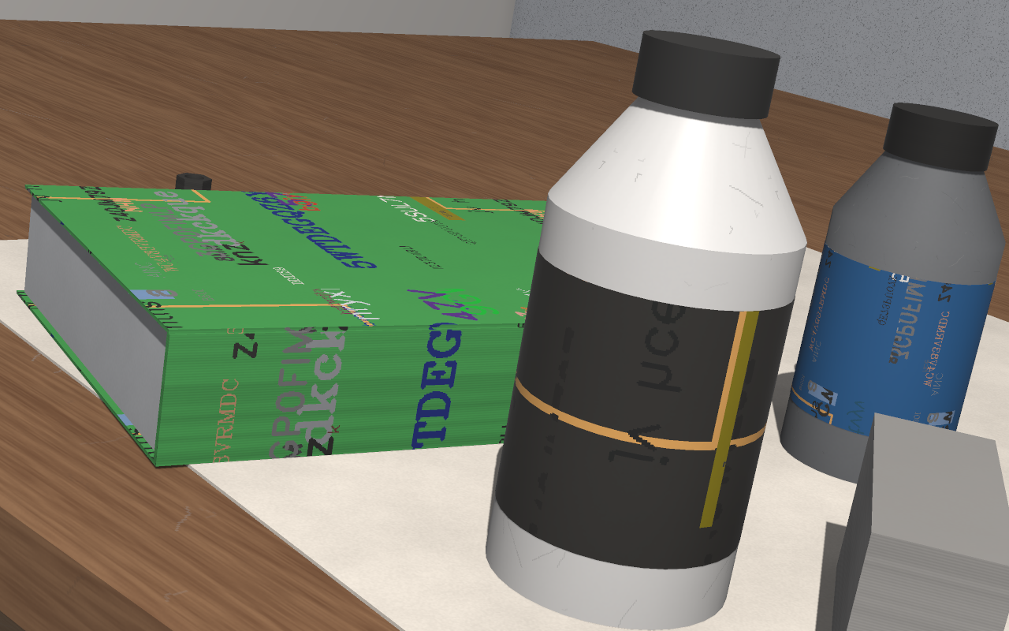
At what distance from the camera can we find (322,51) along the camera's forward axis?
1.118 meters

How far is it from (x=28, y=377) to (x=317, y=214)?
116 mm

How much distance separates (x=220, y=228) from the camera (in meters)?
0.471

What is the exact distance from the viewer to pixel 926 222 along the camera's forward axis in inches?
17.07

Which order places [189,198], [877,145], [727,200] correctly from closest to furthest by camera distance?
[727,200]
[189,198]
[877,145]

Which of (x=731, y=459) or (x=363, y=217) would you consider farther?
(x=363, y=217)

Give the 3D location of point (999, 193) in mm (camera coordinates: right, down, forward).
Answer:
(321, -79, 1009)

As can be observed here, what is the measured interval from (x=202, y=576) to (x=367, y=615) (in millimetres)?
37

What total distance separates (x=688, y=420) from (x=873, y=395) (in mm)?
134

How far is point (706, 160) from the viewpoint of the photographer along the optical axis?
32.4 centimetres

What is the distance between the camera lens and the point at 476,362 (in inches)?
16.68

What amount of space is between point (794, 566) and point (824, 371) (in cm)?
8.2

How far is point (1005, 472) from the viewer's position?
48.5 cm

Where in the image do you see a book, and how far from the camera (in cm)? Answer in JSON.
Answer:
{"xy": [286, 315], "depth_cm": 40.0}

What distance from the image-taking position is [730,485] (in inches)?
13.47

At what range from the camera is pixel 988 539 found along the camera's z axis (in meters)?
0.315

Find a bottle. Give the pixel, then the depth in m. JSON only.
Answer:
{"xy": [899, 291], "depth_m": 0.437}

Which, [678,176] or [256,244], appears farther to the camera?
[256,244]

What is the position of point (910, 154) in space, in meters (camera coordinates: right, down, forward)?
(0.115, -0.045, 0.439)
